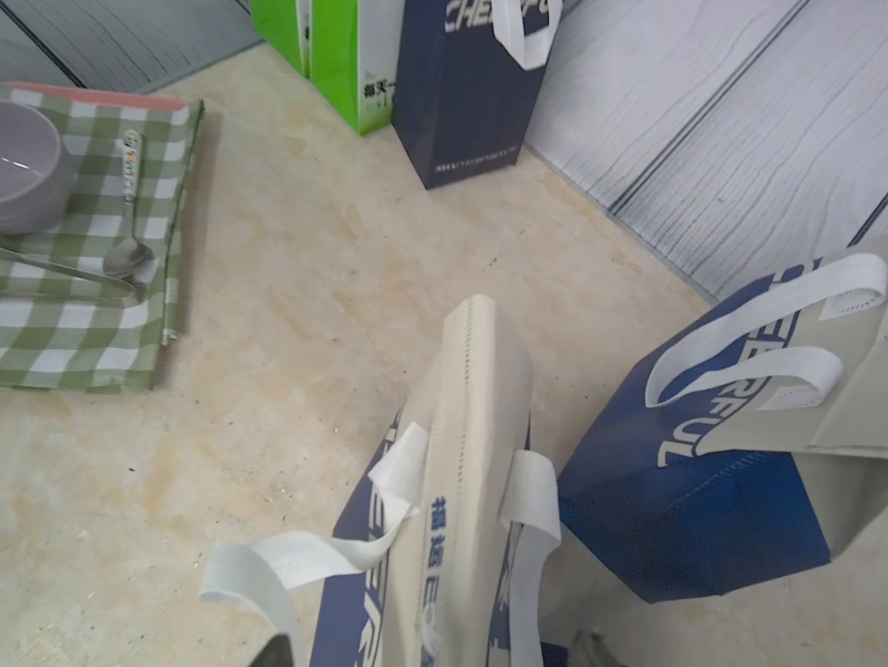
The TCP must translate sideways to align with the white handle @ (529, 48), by 7.7 centimeters to the right.
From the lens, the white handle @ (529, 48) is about 40.3 centimeters away.
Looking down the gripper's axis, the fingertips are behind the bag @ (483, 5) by 39.1 centimeters.
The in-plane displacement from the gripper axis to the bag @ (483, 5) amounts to 3.4 centimeters to the right and 17.1 centimeters up.
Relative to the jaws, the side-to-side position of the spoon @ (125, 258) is 27.9 centimeters to the left.
